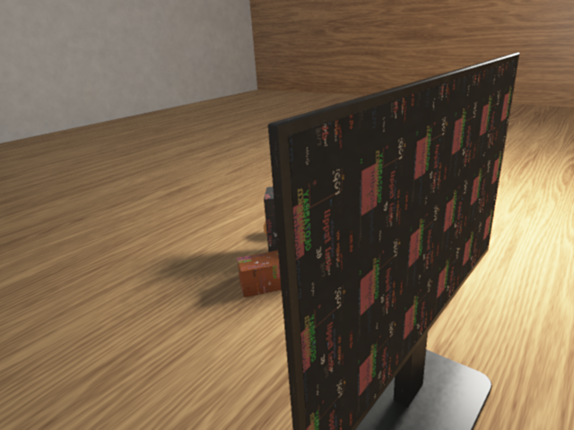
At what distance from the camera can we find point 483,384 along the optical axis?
2.154 ft

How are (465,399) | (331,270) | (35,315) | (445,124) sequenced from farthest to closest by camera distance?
(35,315), (465,399), (445,124), (331,270)

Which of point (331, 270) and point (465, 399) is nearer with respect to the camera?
point (331, 270)

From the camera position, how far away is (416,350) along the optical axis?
59.7 centimetres

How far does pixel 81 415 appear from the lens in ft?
2.228

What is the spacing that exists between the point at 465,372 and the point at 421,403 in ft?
0.351

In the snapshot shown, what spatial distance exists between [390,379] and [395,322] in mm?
85

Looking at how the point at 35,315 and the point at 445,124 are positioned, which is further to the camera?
the point at 35,315

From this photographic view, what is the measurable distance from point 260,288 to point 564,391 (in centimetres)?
59.4

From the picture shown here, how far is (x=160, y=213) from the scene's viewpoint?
141.3 cm

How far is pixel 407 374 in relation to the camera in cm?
60.4

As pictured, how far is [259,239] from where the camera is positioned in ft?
3.916

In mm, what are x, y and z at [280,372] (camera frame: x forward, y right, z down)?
(729, -11, 276)

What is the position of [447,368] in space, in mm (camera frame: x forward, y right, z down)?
(693, 273, 261)

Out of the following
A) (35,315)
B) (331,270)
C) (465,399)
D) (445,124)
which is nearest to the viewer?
(331,270)

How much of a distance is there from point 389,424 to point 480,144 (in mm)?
428

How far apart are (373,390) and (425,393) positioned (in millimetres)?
234

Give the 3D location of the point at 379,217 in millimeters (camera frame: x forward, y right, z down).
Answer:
(381, 86, 2)

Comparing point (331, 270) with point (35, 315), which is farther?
point (35, 315)

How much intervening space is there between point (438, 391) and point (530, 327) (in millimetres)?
273

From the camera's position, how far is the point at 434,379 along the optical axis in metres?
0.674

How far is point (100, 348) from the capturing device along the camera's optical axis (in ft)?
2.696

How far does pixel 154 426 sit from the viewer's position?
0.647 metres
